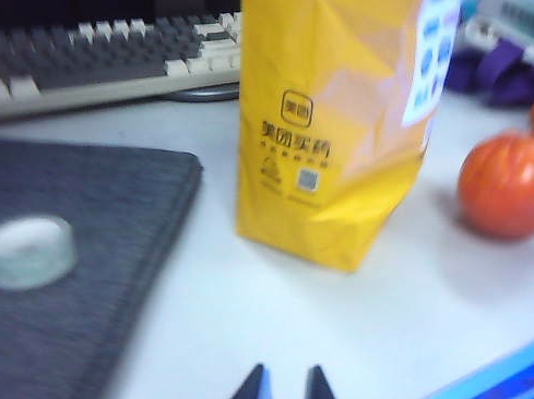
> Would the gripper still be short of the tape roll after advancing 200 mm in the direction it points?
no
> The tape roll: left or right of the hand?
left
